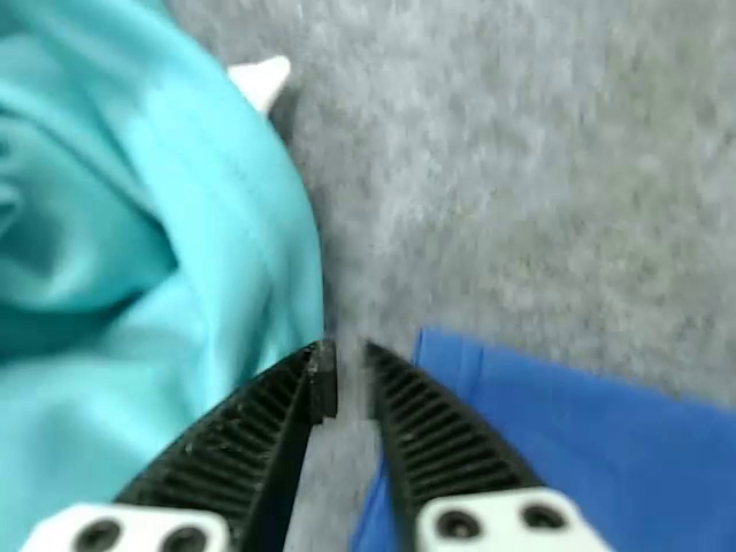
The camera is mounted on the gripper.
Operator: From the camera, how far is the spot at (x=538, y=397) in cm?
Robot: 15.5 centimeters.
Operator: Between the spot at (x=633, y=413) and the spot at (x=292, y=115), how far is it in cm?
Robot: Somewhere around 13.1 centimeters.
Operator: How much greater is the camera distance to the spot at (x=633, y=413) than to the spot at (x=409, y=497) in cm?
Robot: I'd say 7.8 centimeters.
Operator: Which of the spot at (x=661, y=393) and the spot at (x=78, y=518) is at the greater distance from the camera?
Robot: The spot at (x=661, y=393) is the farther one.
